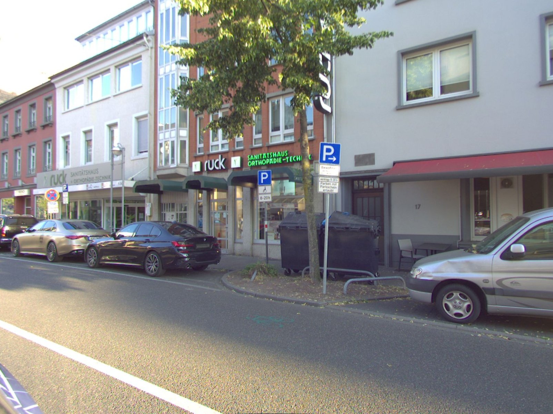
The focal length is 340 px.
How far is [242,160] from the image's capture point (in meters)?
13.1

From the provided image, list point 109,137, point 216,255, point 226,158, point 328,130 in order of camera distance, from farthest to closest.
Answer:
point 109,137, point 226,158, point 328,130, point 216,255

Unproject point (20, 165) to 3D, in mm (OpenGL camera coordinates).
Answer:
(-18090, 2857, -24357)

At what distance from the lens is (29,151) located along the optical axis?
23694mm

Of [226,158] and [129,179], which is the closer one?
[226,158]

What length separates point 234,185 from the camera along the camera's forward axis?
11.8m

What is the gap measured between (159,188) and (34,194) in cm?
1303

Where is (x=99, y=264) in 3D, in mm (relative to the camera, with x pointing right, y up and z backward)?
(-5313, -1664, -10320)

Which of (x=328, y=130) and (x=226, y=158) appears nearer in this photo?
(x=328, y=130)

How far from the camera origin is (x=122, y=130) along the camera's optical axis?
17.6 meters

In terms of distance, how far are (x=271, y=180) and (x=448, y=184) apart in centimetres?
483

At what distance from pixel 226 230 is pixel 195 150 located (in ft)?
12.2

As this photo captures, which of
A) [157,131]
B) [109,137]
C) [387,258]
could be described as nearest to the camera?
[387,258]

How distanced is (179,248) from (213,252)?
105 centimetres

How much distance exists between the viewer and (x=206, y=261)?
29.8 ft

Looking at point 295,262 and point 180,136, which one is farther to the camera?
point 180,136

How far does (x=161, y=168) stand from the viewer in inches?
597

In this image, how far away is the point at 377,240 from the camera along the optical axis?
7.81 metres

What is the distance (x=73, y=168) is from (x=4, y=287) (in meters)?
15.0

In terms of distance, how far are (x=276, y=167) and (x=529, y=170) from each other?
24.4ft

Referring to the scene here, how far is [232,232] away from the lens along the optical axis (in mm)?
13295

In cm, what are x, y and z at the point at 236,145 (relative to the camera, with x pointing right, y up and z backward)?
(-157, 235, -1352)

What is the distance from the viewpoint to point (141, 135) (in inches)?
671
